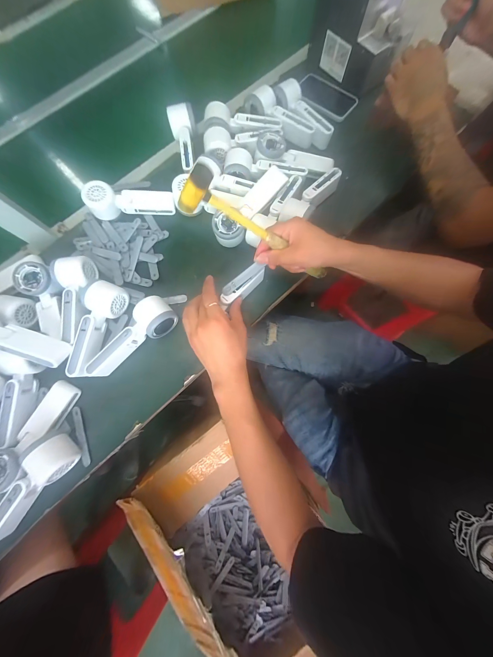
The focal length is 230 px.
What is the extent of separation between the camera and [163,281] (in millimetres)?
435

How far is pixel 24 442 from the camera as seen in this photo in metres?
0.353

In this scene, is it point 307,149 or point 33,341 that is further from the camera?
point 307,149

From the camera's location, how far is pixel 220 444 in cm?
57.4

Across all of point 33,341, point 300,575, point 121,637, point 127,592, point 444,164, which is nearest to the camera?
point 300,575

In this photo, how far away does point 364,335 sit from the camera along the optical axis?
19.77 inches

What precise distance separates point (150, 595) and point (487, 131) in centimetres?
184.5

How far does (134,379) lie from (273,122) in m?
0.594

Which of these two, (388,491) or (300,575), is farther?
(388,491)

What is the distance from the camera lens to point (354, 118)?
1.659ft

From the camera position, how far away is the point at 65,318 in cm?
38.1

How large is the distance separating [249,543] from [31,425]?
0.594m

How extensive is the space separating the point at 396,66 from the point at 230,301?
0.602m

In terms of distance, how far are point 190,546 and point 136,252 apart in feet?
2.262

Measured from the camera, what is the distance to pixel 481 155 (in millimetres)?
866

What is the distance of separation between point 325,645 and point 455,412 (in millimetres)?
452

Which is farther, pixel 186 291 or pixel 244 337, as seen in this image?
pixel 186 291

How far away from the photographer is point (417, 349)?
0.951m

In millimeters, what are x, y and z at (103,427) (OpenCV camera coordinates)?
(-246, 169, 391)

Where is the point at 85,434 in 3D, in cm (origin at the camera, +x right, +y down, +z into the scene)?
(-27.0, 17.7, 38.2)

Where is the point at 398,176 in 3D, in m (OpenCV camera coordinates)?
(0.326, -0.326, 0.478)

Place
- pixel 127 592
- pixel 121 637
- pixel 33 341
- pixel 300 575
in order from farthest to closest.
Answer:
pixel 127 592 > pixel 121 637 > pixel 33 341 > pixel 300 575

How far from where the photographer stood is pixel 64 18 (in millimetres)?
700
